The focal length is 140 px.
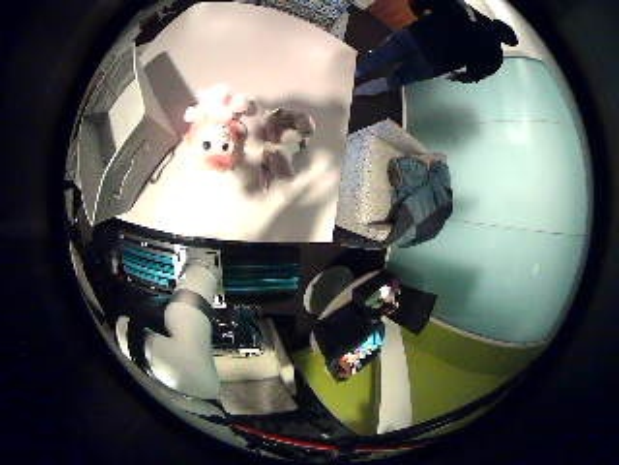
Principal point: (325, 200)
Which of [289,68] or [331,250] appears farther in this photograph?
[331,250]

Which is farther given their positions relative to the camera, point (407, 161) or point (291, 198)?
point (407, 161)

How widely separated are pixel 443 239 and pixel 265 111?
2.06 meters

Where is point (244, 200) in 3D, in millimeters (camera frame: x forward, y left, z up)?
(310, 196, -8)

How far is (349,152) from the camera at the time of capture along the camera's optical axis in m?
1.18

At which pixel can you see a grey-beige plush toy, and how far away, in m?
(291, 134), 0.285 m

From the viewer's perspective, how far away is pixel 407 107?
81.91 inches

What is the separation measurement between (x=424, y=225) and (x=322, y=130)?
1.09 metres

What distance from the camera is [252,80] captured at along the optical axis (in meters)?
0.29

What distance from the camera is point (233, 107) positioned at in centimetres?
22.9

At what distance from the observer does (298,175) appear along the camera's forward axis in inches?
14.97

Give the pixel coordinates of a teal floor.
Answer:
(513, 194)

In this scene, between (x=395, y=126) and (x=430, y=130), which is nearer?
(x=395, y=126)

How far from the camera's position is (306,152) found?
1.274ft

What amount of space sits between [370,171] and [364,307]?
0.94 meters

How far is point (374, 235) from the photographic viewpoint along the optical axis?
0.87 metres

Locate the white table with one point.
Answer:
[271,59]

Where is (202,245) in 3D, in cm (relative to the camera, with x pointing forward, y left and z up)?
(28.6, 32.6, -12.4)

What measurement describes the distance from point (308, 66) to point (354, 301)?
1.28m

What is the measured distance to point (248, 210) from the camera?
31.6 cm
